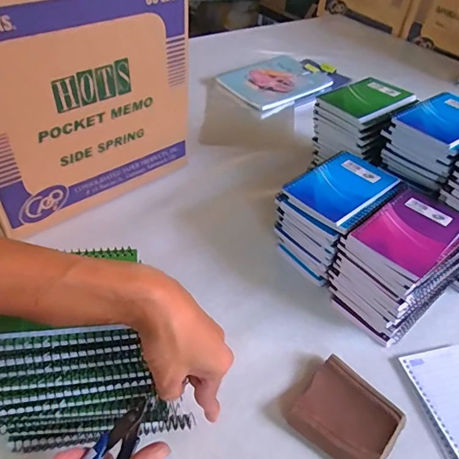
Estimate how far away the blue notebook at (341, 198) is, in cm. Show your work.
Edges: (281, 191), (400, 180)
True size ~ 14.4 cm
Size in pixels = sqrt((400 - 281)**2 + (191 - 180)**2) = 120 px
Focal length ~ 410 px
Distance from the camera = focal length * true size / size in pixels = 410 * 14.4 / 120 = 49.2 cm
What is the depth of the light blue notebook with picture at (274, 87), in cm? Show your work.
Edges: (215, 77), (332, 83)
True size ~ 26.0 cm
Size in pixels = sqrt((332 - 215)**2 + (83 - 77)**2) = 117 px
Distance from the camera = focal length * true size / size in pixels = 410 * 26.0 / 117 = 91.1 cm
